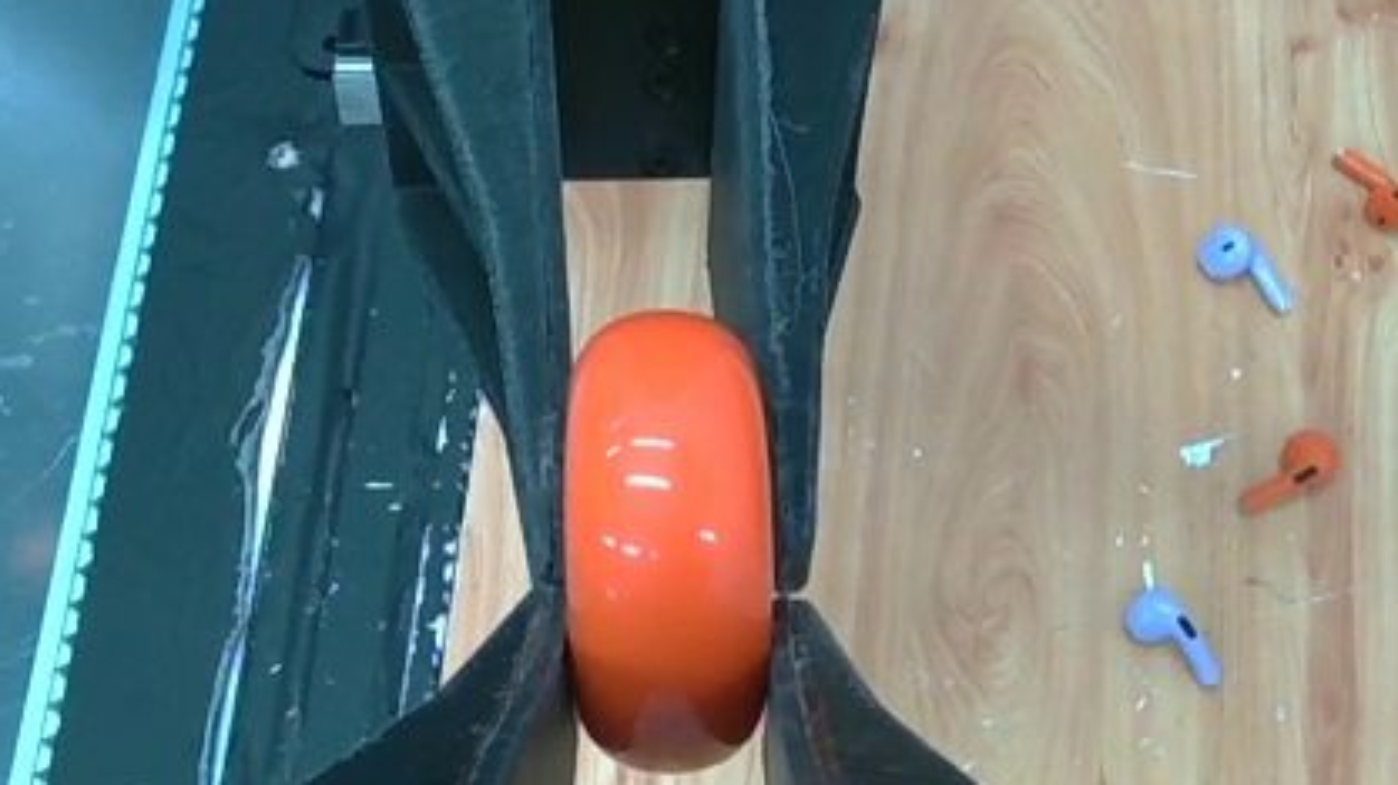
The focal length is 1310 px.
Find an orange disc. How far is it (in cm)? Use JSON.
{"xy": [668, 578], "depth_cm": 12.1}
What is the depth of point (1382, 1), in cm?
43.0
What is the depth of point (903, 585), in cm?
39.7
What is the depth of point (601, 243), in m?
0.428
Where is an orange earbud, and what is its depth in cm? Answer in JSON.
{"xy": [1312, 461], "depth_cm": 38.7}
